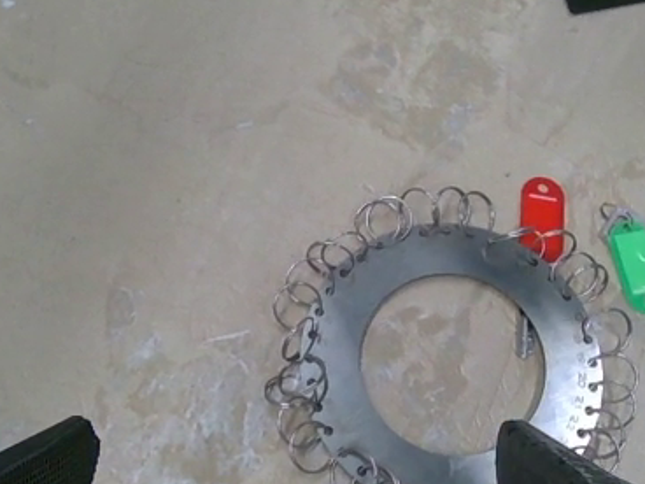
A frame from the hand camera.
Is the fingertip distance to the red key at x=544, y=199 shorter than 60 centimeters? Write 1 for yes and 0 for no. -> 1
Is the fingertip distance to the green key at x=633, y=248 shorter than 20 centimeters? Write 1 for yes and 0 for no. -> 0
